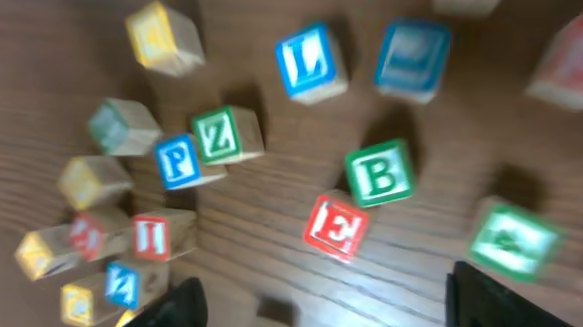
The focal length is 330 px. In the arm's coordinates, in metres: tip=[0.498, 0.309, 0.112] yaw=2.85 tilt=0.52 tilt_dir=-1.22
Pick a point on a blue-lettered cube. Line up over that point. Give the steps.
Blue-lettered cube: at (136, 277)
Going straight down, the gripper lands at: (378, 232)
Offset right in the picture ≈ -0.165 m
Offset up in the picture ≈ -0.037 m
Picture right, in the arm's axes = (cos(yaw), sin(yaw)) = (cos(2.85), sin(2.85)) = (-0.958, 0.287)
Picture up, in the arm's axes = (-sin(yaw), cos(yaw)) = (-0.287, -0.958)
Move = offset right × picture right + offset up × picture up = -0.165 × (-0.958, 0.287) + (-0.037) × (-0.287, -0.958) = (0.169, -0.012) m
Goal = tip + move = (0.498, 0.309) + (0.169, -0.012) = (0.667, 0.297) m
Distance to move = √(0.169² + (-0.012)²) = 0.169 m
Lined up before moving (within 0.02 m)? 0.169 ≥ 0.02, so no
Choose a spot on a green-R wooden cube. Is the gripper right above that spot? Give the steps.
Green-R wooden cube: at (378, 165)
Going straight down, the gripper lands at: (378, 232)
Offset right in the picture ≈ 0.004 m
Offset up in the picture ≈ 0.041 m
Picture right, in the arm's axes = (cos(yaw), sin(yaw)) = (cos(2.85), sin(2.85)) = (-0.958, 0.287)
Picture up, in the arm's axes = (-sin(yaw), cos(yaw)) = (-0.287, -0.958)
Move = offset right × picture right + offset up × picture up = 0.004 × (-0.958, 0.287) + 0.041 × (-0.287, -0.958) = (-0.016, -0.038) m
Goal = tip + move = (0.498, 0.309) + (-0.016, -0.038) = (0.482, 0.271) m
Distance to move = √((-0.016)² + (-0.038)²) = 0.041 m
Lined up (within 0.02 m)? 0.041 ≥ 0.02, so no
